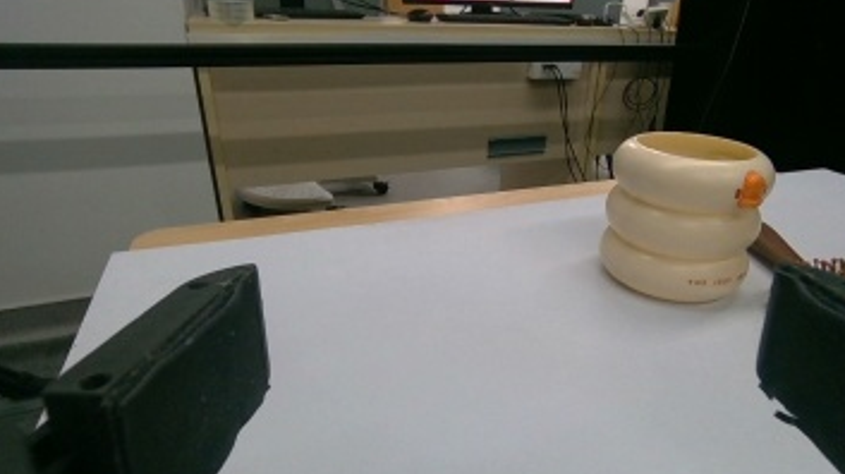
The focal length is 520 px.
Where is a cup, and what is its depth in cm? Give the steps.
Pixel: (695, 178)
Edge pixels: (606, 204), (759, 228)
Size in the image = sqrt((759 - 606)**2 + (228 - 204)**2) = 155 px
Real size ~ 10.3 cm
Distance from the camera = focal length * real size / size in the image = 520 * 10.3 / 155 = 34.6 cm
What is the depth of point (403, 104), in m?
1.489
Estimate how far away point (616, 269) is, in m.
0.385
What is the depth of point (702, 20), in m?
1.396
